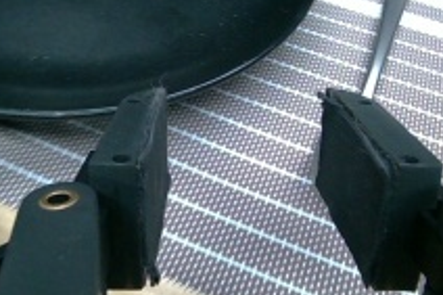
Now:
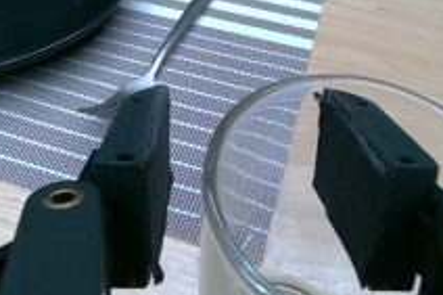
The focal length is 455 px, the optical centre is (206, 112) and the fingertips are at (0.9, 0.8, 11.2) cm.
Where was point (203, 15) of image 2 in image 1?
[406, 12]
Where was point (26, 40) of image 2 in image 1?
[178, 40]
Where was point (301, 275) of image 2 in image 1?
out of view
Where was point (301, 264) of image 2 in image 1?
out of view
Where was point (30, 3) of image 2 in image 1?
out of view
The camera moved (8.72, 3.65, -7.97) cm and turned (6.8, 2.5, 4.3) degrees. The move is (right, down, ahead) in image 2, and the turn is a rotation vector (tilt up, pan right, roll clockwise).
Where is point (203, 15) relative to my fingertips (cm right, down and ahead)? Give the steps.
Match in image 1: (406, 12)
Lens distortion: small
With the camera's turn undone = (406, 12) rotated by (-6.8, -2.5, -4.3) degrees = (373, 55)
Shift in x = 373 − 203 = 170 px
Pixels from centre = 373 − 206 = 167 px
Depth = (focal length × move right − pixels from centre × move ahead) / shift = (455 × 8.72 − 167 × (-7.97)) / 170 = (3967.6 − (-1330.99)) / 170 = 5298.59 / 170 = 31.2 cm
Right of the camera = (x − centre x) × depth / focal length = (203 − 206) × 31.2 / 455 = -0.2 cm
Down from the camera = (y − centre y) × depth / focal length = (15 − 112) × 31.2 / 455 = -6.7 cm
From the fingertips = (right, down, depth) − fingertips = (-0.2, -6.7, 31.2) − (0.9, 0.8, 11.2) = (-1.1, -7.5, 20.0) cm
Between the fingers? no
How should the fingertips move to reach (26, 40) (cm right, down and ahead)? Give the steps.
Match in image 1: (178, 40)
Lens distortion: small
With the camera's turn undone = (178, 40) rotated by (-6.8, -2.5, -4.3) degrees = (155, 97)
Shift in x = 155 − 26 = 129 px
Pixels from centre = 155 − 206 = -51 px
Depth = (focal length × move right − pixels from centre × move ahead) / shift = (455 × 8.72 − (-51) × (-7.97)) / 129 = (3967.6 − 406.47) / 129 = 3561.13 / 129 = 27.6 cm
Right of the camera = (x − centre x) × depth / focal length = (26 − 206) × 27.6 / 455 = -10.9 cm
Down from the camera = (y − centre y) × depth / focal length = (40 − 112) × 27.6 / 455 = -4.4 cm
From the fingertips = (right, down, depth) − fingertips = (-10.9, -4.4, 27.6) − (0.9, 0.8, 11.2) = (-11.8, -5.2, 16.4) cm
Between the fingers? no
